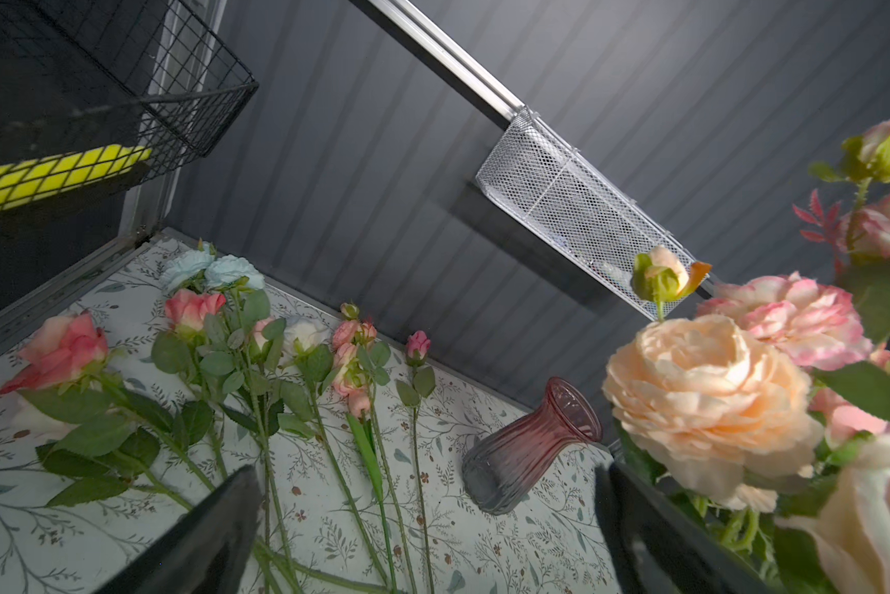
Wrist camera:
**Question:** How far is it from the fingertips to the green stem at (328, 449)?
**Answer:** around 42.2 centimetres

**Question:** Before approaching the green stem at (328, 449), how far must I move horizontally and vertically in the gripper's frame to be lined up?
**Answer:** left by 13.2 centimetres, down by 30.3 centimetres

